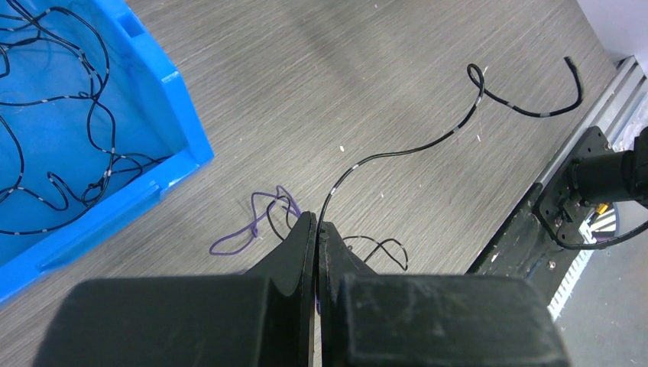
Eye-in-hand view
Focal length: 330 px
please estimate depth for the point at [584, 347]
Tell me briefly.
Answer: The z-distance from the camera to the point at [584, 347] is 41.2 cm.
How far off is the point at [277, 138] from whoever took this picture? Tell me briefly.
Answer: Looking through the camera, the point at [277, 138] is about 29.7 cm away.
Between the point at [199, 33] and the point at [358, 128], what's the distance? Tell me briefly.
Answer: A string stretched from the point at [199, 33] to the point at [358, 128] would measure 16.8 cm.
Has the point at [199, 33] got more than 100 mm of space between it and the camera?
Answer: yes
